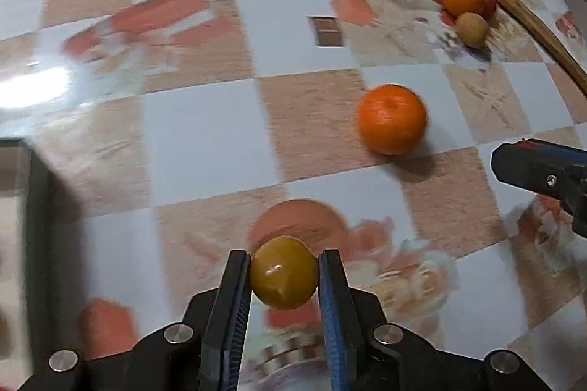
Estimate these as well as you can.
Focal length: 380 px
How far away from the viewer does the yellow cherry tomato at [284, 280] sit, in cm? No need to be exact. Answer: Approximately 11cm.
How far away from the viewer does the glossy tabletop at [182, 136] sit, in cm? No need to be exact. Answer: Approximately 19cm.
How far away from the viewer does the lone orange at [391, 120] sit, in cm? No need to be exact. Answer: Approximately 18cm.
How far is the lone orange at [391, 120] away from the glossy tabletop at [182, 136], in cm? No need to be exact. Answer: It's about 11cm.
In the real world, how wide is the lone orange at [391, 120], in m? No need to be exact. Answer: I'd put it at 0.04m.
